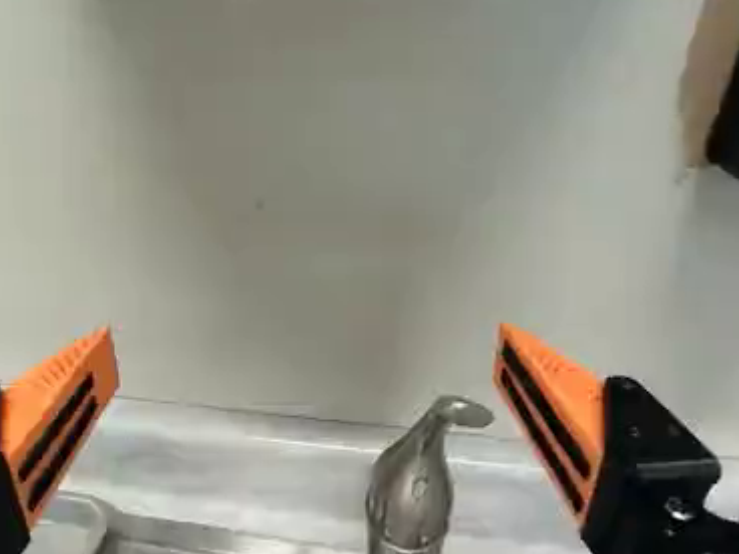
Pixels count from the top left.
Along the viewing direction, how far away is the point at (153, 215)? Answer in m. 0.313 m.
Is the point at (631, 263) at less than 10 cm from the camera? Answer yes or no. No.
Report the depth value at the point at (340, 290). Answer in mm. 343 mm.
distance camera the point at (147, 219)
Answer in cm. 31.5 cm.
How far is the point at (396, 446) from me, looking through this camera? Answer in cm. 28.7 cm.
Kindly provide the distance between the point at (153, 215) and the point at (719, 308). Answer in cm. 37.4 cm.
